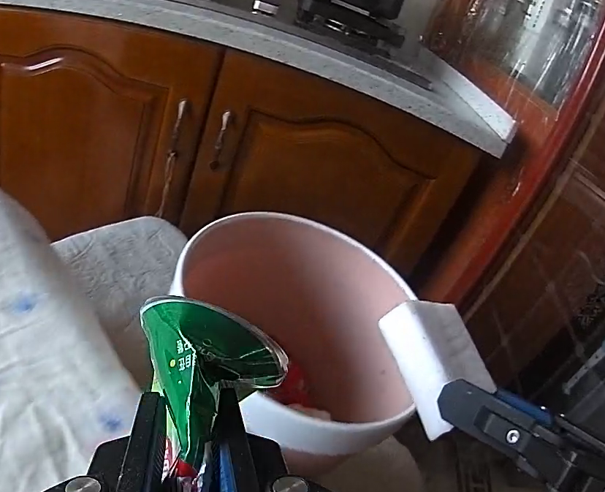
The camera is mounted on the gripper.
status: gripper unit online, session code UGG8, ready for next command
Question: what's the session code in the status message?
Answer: UGG8

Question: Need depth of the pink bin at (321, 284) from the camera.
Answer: 41.1 centimetres

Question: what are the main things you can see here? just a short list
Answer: bin, green wrapper, gripper, wooden cabinets, countertop, patterned cloth

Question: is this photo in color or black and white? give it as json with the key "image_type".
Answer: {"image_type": "color"}

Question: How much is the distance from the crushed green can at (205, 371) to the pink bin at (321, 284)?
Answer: 31.9 centimetres

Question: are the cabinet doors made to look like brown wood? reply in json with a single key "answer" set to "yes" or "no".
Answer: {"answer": "yes"}

